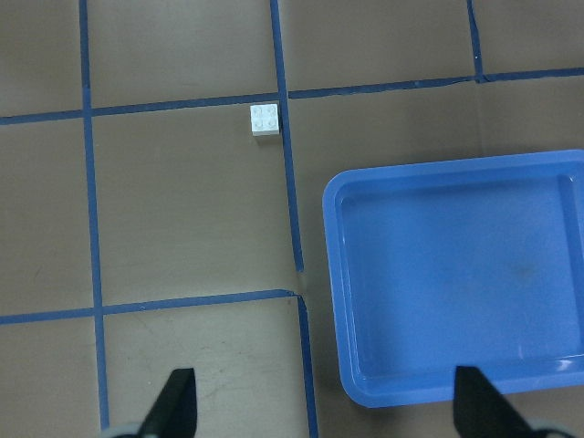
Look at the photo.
Question: What's the along-axis gap between the gripper tips and the tray at (x=456, y=275)? Measure in cm.
Answer: 34.5 centimeters

Question: The tray at (x=456, y=275): left or right of the hand?
Answer: right

